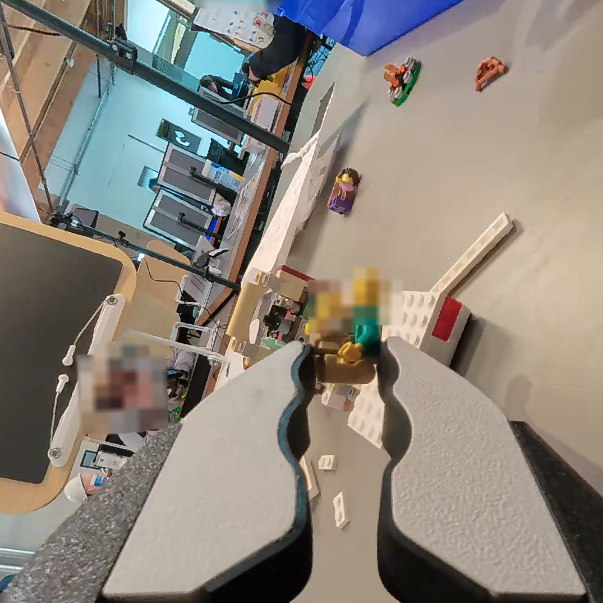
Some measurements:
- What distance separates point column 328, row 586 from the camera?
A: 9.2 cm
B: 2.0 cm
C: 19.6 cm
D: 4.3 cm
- C: 19.6 cm
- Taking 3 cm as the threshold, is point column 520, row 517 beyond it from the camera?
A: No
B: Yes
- B: Yes
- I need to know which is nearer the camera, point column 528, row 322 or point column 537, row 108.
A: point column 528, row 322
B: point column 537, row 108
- A: point column 528, row 322
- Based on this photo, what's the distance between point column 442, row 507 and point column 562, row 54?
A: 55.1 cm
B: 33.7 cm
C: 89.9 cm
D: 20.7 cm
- D: 20.7 cm
